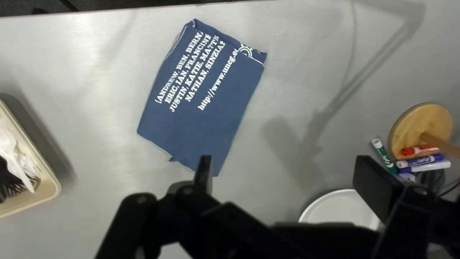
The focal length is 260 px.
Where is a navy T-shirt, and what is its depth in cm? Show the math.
Position in the image: (210, 73)
Edges: (172, 159), (226, 35)
Size in the image = √((226 - 172)² + (159 - 35)²) = 135 px
True size ≈ 25.5 cm
Depth = focal length · true size / size in the image = 260 · 25.5 / 135 = 49.1 cm
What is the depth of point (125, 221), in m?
0.094
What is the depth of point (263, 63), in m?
0.520
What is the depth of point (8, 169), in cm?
49.4
